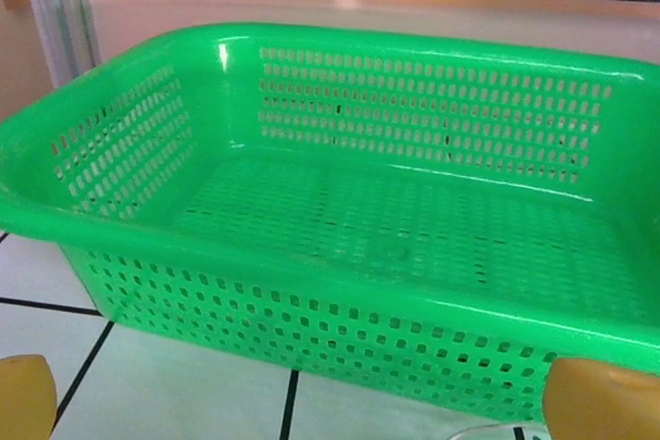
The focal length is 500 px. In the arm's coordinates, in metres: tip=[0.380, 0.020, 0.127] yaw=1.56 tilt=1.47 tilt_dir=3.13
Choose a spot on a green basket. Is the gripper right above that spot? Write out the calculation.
Green basket: pixel (414, 216)
Where the gripper would land: below the image
Gap right in the image ≈ 0.084 m
Gap up in the image ≈ 0.217 m
Image right, in the arm's axes = (cos(yaw), sin(yaw)) = (cos(1.56), sin(1.56)) = (0.011, 1.000)
Image up, in the arm's axes = (-sin(yaw), cos(yaw)) = (-1.000, 0.011)
Move = gap right * image right + gap up * image up = 0.084 * (0.011, 1.000) + 0.217 * (-1.000, 0.011) = (-0.216, 0.086) m
Goal = tip + move = (0.380, 0.020) + (-0.216, 0.086) = (0.164, 0.106) m
Distance to move = sqrt((-0.216)^2 + 0.086^2) = 0.232 m
Lined up (within 0.02 m)? 0.232 >= 0.02, so no
